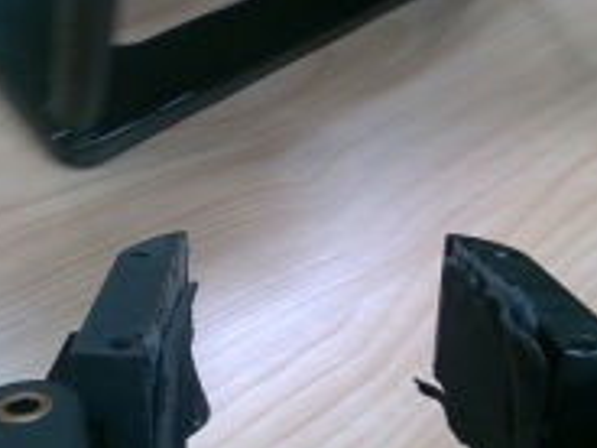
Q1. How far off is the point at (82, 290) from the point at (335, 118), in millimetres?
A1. about 122 mm

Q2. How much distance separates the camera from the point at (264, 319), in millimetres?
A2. about 228 mm

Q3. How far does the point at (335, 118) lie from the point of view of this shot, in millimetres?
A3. about 281 mm

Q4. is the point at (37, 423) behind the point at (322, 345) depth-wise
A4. no

